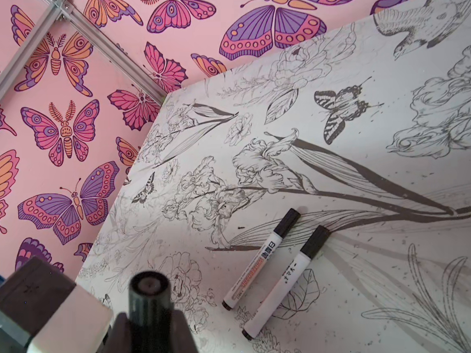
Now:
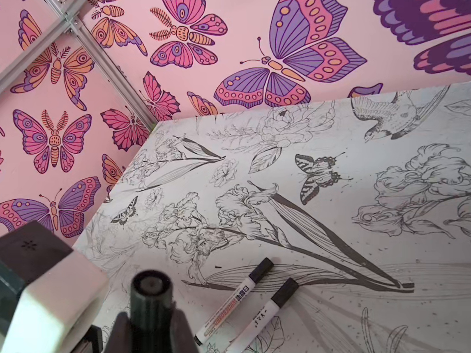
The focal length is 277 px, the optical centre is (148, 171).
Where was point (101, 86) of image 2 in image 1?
[103, 68]
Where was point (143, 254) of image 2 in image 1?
[164, 228]
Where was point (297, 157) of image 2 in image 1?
[316, 94]
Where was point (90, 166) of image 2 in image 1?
[105, 151]
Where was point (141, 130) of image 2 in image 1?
[152, 106]
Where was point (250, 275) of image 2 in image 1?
[275, 230]
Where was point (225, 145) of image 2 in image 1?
[237, 101]
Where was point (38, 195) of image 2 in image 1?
[59, 188]
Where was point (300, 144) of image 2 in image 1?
[318, 79]
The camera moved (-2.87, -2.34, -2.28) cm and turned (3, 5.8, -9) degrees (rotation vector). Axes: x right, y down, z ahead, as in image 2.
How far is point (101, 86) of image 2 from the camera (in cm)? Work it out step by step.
In image 1: (103, 68)
Lens distortion: small, but non-square pixels can throw off triangulation
Estimated depth ≈ 83.9 cm
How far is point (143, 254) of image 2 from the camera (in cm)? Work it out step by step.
In image 1: (164, 228)
Lens distortion: small, but non-square pixels can throw off triangulation
Estimated depth ≈ 54.0 cm
